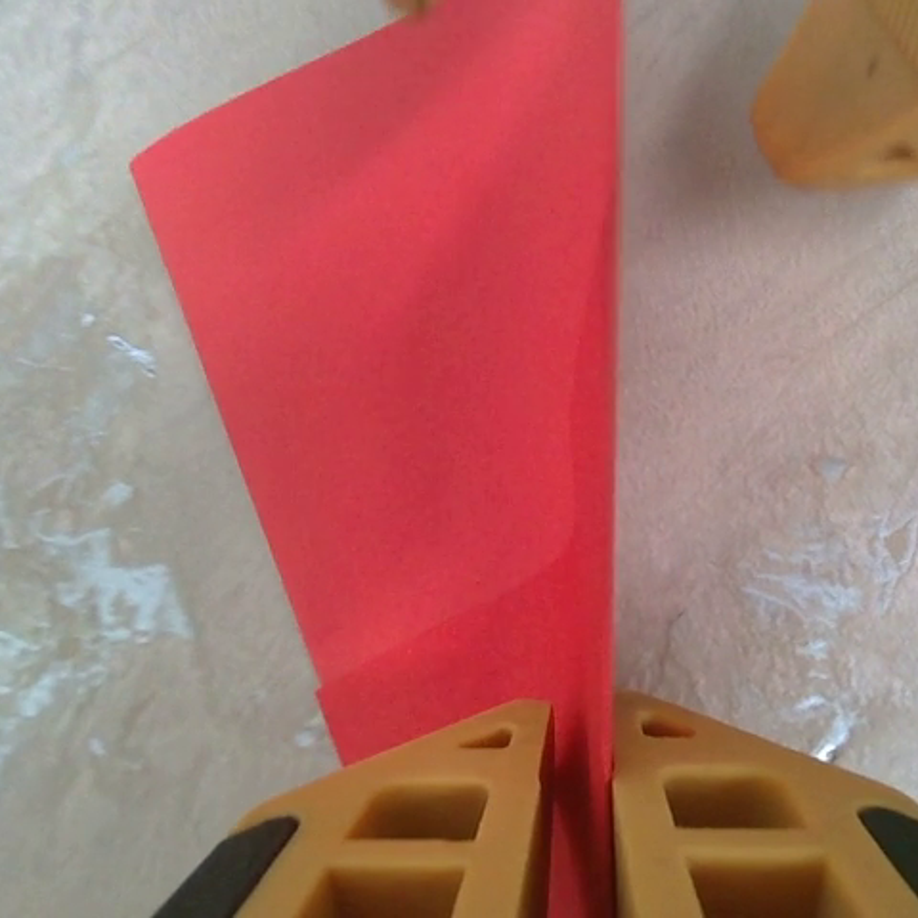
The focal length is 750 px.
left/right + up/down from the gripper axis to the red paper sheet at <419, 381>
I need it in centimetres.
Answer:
Left: 2.5 cm, then up: 2.9 cm
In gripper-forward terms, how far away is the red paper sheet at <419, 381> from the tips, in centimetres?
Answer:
4.6 cm
